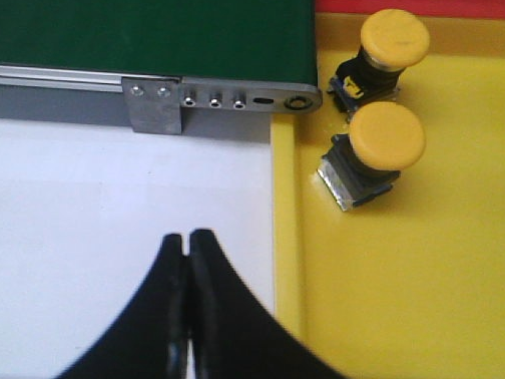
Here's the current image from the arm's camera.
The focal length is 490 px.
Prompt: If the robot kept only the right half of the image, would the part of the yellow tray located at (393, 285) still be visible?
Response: yes

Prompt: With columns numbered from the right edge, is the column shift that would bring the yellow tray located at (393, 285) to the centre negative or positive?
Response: positive

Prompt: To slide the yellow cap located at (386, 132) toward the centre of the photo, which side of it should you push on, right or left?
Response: right

